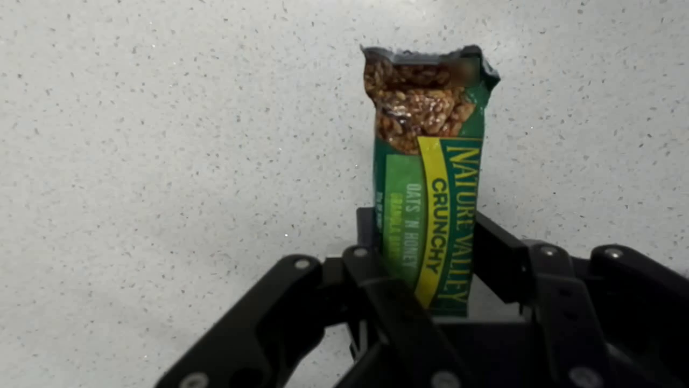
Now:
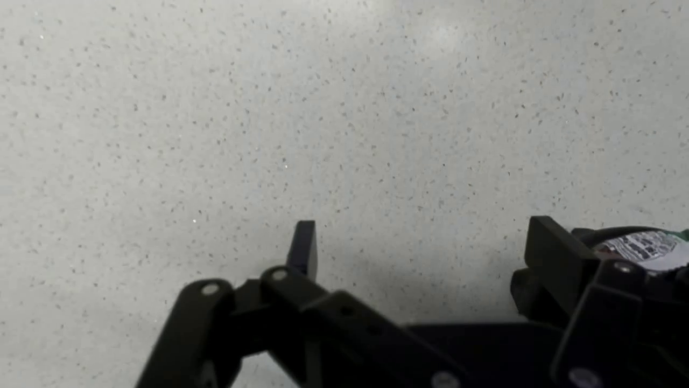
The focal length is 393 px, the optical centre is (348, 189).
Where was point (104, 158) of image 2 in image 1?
[203, 167]
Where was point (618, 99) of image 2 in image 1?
out of view
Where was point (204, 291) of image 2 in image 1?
on the gripper
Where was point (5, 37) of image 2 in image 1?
[118, 43]
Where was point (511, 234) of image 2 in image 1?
hidden
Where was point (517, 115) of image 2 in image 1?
[641, 144]
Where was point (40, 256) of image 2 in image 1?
[133, 260]
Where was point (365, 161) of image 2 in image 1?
hidden
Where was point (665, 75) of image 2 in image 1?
out of view
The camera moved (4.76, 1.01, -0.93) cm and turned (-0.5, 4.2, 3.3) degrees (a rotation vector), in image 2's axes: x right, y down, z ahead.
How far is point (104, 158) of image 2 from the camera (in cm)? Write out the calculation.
Same point in image 1: (203, 167)
Lens distortion: small
With the camera's turn undone = (203, 167) rotated by (0.5, -4.2, -3.3) degrees = (168, 172)
Disparity in x = 168 - 104 = 64 px
Pixels from centre = 168 - 348 = -180 px
Depth = (focal length × move right - pixels from centre × move ahead) / disparity = (393 × 4.76 - (-180) × (-0.93)) / 64 = (1870.68 - 167.4) / 64 = 1703.28 / 64 = 26.6 cm
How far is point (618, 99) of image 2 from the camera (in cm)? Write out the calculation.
Same point in image 1: out of view, so can't triangulate
Depth by eye ≈ 26.4 cm
